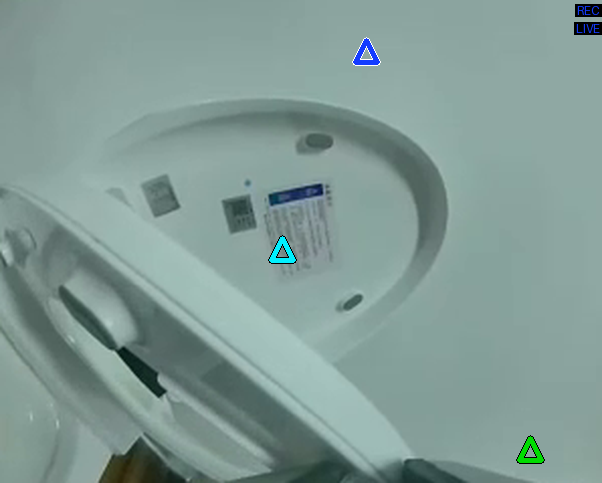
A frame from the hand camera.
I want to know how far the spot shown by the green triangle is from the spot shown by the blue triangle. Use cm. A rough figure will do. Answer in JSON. {"answer_cm": 123}
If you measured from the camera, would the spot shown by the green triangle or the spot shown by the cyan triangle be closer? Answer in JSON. {"answer": "spot shown by the cyan triangle"}
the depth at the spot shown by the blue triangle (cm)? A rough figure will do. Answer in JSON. {"answer_cm": 42}
